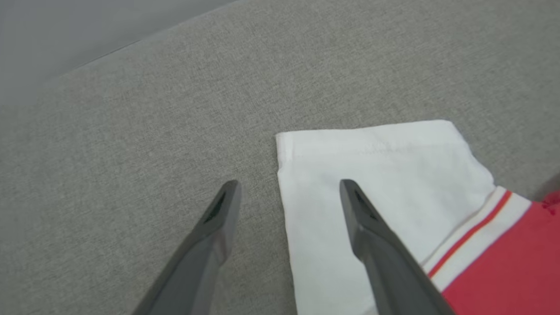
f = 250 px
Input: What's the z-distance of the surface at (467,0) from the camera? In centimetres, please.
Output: 20.8 cm
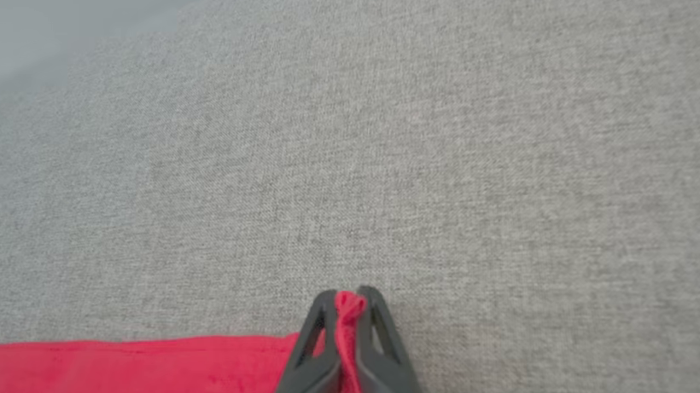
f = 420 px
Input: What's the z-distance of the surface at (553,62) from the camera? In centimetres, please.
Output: 14.2 cm
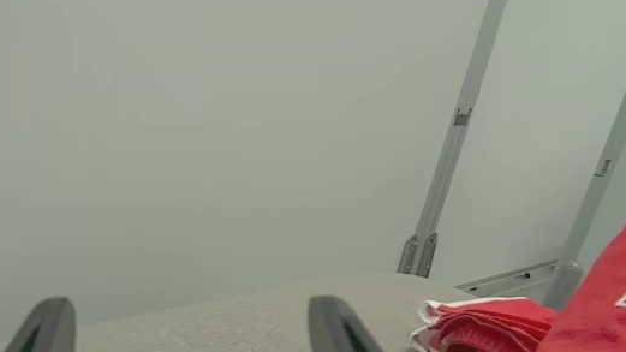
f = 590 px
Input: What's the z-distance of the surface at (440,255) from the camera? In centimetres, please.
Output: 141.5 cm
